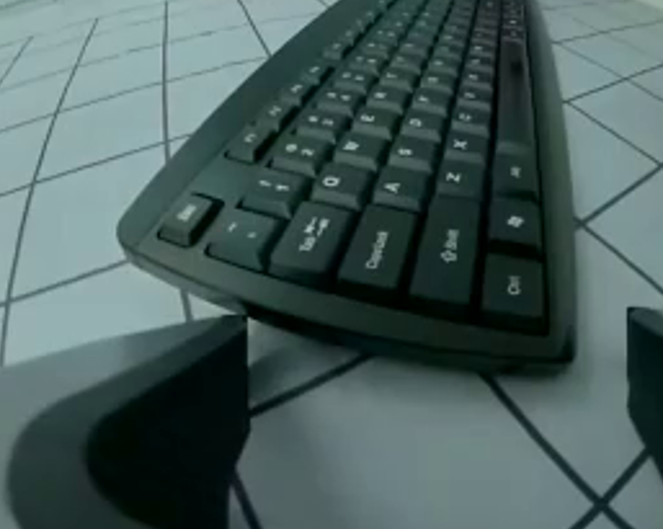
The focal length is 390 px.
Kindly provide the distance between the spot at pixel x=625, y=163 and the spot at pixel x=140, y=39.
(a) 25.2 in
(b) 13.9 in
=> b
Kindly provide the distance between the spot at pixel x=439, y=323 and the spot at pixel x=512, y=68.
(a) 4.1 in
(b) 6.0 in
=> b
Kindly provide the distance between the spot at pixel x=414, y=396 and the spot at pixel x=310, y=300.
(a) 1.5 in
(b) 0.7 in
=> a
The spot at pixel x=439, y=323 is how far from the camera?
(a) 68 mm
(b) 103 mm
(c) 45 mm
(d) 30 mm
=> b
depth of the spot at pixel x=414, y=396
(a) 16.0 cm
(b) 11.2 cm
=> b
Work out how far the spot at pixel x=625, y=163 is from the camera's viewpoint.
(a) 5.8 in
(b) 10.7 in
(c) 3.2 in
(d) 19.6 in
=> a
